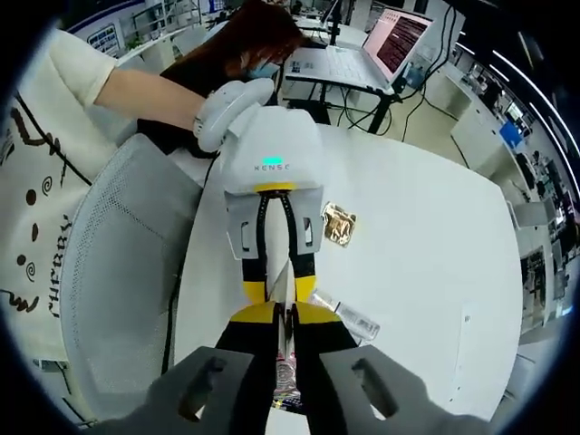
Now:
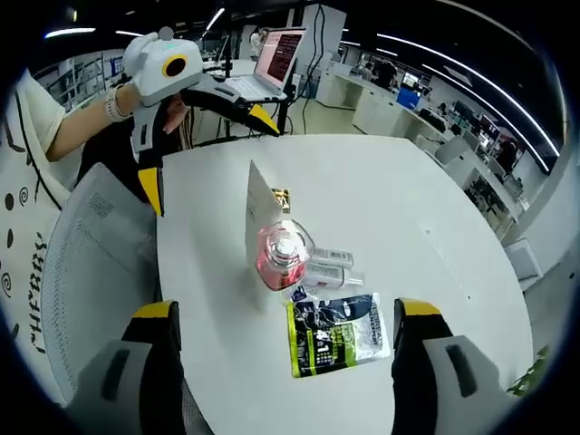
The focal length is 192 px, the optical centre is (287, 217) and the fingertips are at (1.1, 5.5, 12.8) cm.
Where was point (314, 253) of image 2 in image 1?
[344, 313]
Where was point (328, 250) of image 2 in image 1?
[360, 315]
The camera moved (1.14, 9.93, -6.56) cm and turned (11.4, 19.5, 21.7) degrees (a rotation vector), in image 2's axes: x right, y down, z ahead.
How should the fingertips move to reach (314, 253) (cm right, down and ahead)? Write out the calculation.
In image 1: (344, 313)
Lens distortion: too large to triangulate
Depth ≈ 29.4 cm
Right of the camera ≈ 4.3 cm
Down from the camera ≈ 5.6 cm
Offset = (right, down, depth) - fingertips = (4.3, 5.6, 29.4) - (1.1, 5.5, 12.8) = (3.2, 0.1, 16.6) cm
If I closed now, would that point be between the fingertips? no
